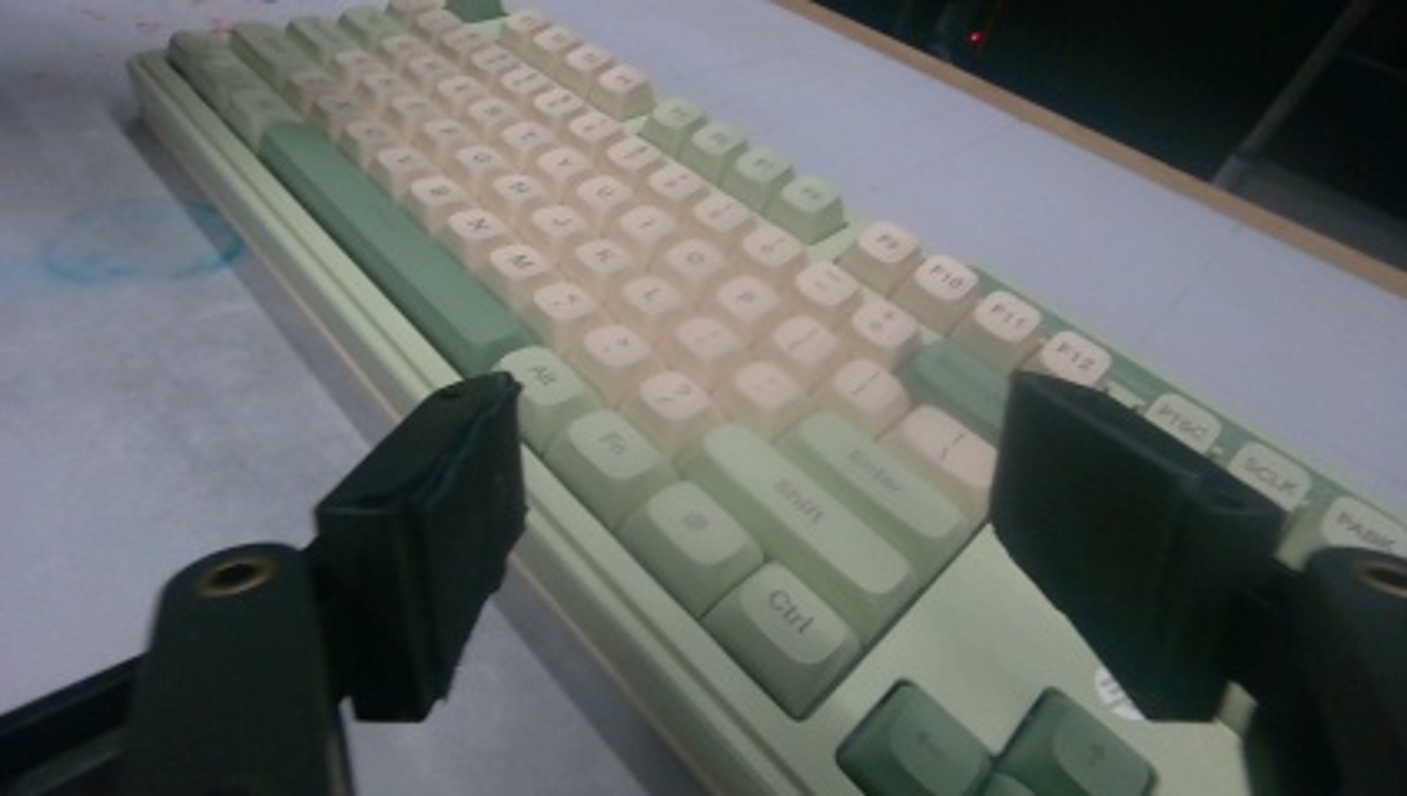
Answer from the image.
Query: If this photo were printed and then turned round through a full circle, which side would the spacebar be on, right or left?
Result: Left
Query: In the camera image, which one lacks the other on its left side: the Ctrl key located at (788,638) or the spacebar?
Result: The spacebar
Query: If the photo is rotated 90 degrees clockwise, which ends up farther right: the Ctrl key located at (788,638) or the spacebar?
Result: The spacebar
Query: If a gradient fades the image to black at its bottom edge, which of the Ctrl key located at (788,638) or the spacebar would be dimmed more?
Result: The Ctrl key
